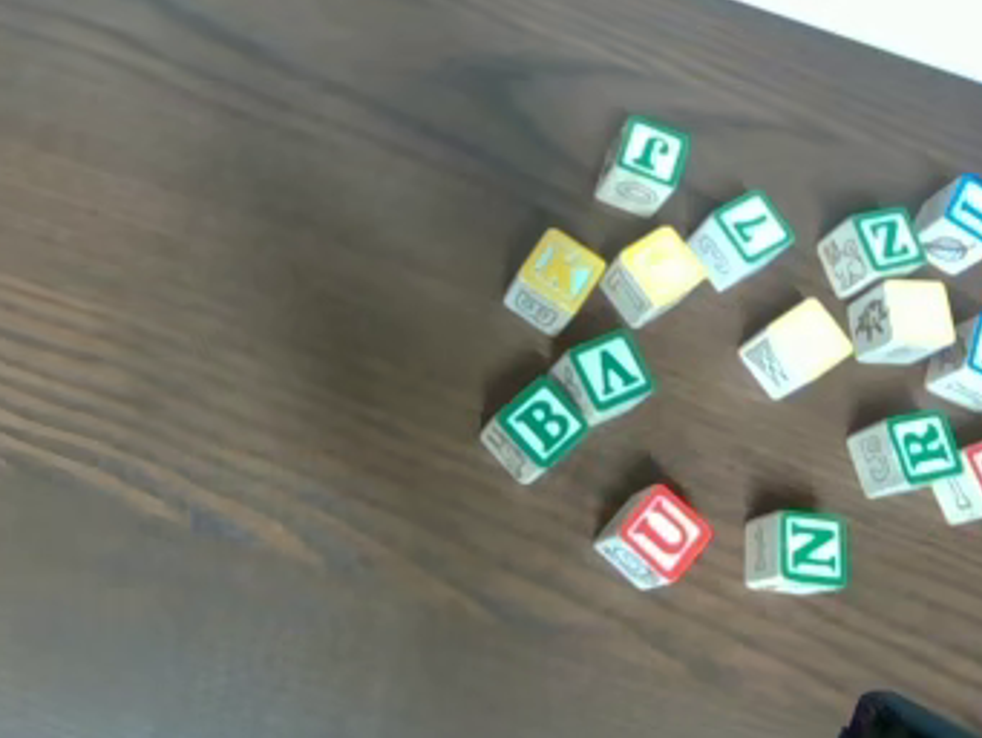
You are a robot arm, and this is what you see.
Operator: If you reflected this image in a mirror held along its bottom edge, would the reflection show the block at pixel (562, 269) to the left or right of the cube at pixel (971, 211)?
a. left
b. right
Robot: a. left
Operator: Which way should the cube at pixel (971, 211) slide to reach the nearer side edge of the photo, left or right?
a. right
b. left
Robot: a. right
